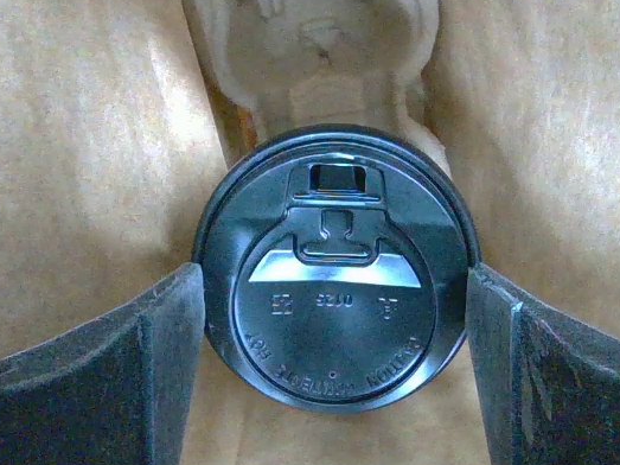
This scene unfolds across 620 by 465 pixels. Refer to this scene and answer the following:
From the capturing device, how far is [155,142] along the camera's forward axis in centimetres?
17.4

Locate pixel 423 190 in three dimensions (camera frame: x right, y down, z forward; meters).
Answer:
(0.031, -0.011, 0.138)

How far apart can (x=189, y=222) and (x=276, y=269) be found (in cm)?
4.8

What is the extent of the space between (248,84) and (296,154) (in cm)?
5.8

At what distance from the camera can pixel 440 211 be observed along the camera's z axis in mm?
139

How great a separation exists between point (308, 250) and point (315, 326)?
0.068ft

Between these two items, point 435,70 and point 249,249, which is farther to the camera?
point 435,70

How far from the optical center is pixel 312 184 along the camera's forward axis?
0.141 meters

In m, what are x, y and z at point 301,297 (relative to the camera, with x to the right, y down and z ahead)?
(-0.002, 0.017, 0.140)

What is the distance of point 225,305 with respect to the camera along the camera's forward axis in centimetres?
14.3

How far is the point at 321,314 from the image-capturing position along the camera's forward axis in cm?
14.1

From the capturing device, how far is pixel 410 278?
14.1cm

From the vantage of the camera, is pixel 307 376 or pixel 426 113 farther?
pixel 426 113

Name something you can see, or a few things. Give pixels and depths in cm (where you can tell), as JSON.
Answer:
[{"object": "moulded pulp cup carrier", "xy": [315, 24]}, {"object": "brown inner wall", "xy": [8, 106]}, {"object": "takeout coffee", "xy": [334, 272], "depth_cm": 14.0}]

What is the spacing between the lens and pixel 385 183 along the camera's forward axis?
13.9 cm

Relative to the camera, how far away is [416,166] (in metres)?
0.140

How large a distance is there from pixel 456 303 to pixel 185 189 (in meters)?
0.097
